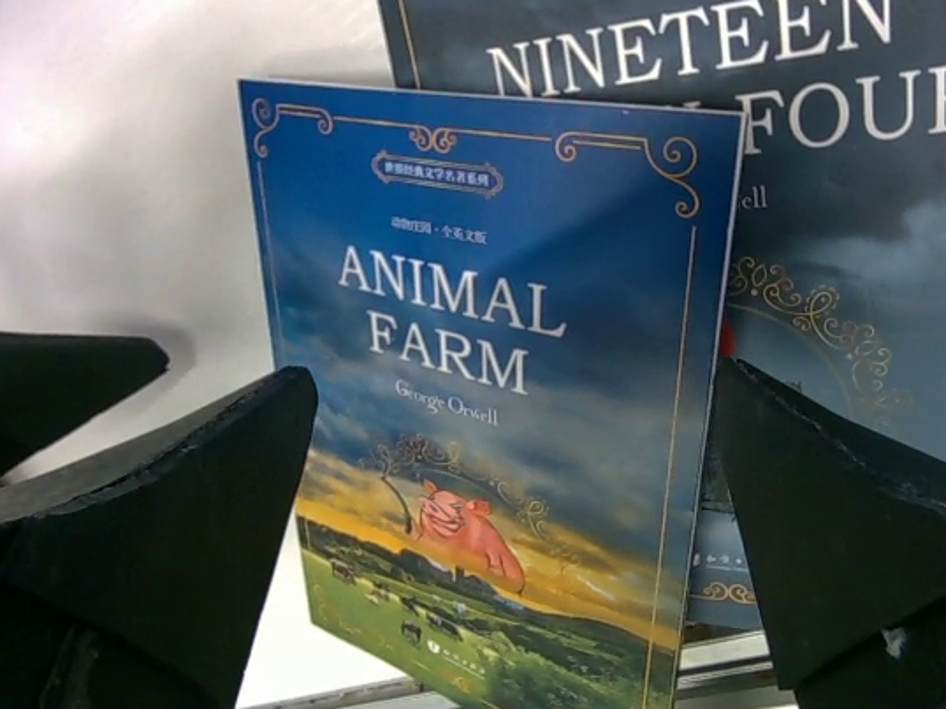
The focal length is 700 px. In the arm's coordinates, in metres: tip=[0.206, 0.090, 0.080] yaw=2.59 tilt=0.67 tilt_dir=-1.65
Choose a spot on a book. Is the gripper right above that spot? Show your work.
Book: at (494, 270)
Where the gripper would land: (551, 339)
Error right in the picture ≈ -0.016 m
Error up in the picture ≈ 0.016 m
Picture right, in the arm's axes = (cos(yaw), sin(yaw)) = (cos(2.59), sin(2.59)) = (-0.852, 0.524)
Picture up, in the arm's axes = (-sin(yaw), cos(yaw)) = (-0.524, -0.852)
Move = error right · picture right + error up · picture up = -0.016 · (-0.852, 0.524) + 0.016 · (-0.524, -0.852) = (0.005, -0.022) m
New position = tip + move = (0.206, 0.090) + (0.005, -0.022) = (0.211, 0.068) m
Distance to move = √(0.005² + (-0.022)²) = 0.023 m
Lined up (within 0.02 m)? 0.023 ≥ 0.02, so no
